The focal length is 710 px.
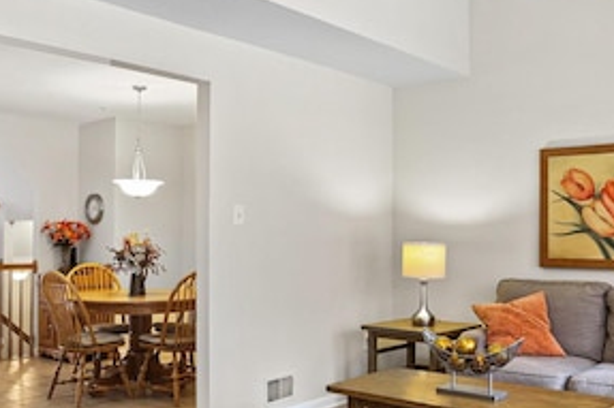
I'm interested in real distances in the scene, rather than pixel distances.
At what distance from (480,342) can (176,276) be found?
5295mm

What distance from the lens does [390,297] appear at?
5.65 meters

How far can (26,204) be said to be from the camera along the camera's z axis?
25.2 feet

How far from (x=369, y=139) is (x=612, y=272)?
78.4 inches

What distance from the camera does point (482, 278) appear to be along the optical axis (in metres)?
5.16

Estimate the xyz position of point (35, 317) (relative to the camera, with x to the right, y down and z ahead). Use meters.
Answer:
(-2.86, 1.20, 7.49)

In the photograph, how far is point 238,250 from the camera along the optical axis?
14.4ft

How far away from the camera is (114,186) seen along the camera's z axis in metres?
7.38

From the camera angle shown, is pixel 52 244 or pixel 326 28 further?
pixel 52 244

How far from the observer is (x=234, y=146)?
14.4 ft

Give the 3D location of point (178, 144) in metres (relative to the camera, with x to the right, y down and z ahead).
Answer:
(-1.43, -0.66, 8.06)

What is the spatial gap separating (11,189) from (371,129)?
4301 millimetres

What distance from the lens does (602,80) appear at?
469cm

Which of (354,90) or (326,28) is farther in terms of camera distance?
(354,90)

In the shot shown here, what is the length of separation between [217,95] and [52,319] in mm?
2296

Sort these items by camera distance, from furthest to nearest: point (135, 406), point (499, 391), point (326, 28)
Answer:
point (135, 406)
point (326, 28)
point (499, 391)

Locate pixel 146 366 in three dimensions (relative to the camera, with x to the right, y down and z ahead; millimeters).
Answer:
(-1262, 1285, 5563)

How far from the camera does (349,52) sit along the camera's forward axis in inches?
182

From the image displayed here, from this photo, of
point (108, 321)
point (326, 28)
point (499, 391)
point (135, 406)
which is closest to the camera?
point (499, 391)

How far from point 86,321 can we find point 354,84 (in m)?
2.65

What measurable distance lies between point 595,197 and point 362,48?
1.81m

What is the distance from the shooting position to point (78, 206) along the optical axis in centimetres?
777

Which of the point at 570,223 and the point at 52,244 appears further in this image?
the point at 52,244
